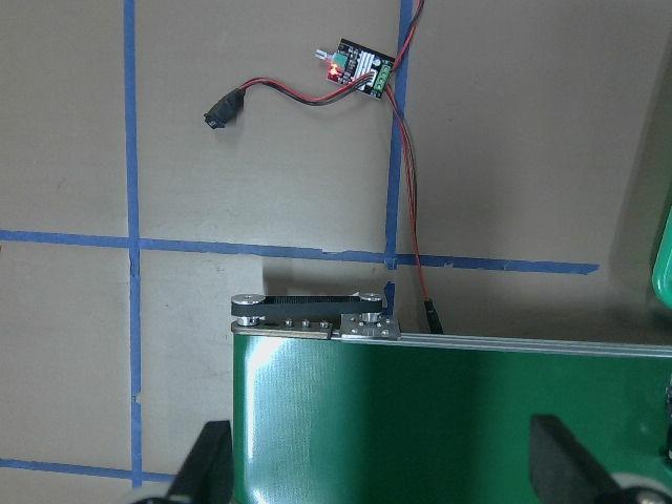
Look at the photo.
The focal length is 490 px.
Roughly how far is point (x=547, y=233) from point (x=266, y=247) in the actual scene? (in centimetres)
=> Approx. 25.3 cm.
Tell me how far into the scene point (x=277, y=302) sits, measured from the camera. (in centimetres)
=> Approx. 39.4 cm.
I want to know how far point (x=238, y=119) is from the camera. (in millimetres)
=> Approx. 433 mm.
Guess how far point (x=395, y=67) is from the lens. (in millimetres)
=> Approx. 418 mm.
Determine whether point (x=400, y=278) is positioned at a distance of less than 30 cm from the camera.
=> No.
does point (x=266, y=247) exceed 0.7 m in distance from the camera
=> No.
